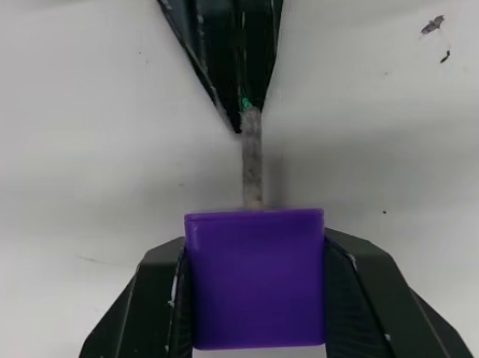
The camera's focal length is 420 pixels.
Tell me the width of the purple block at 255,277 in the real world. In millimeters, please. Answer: 26
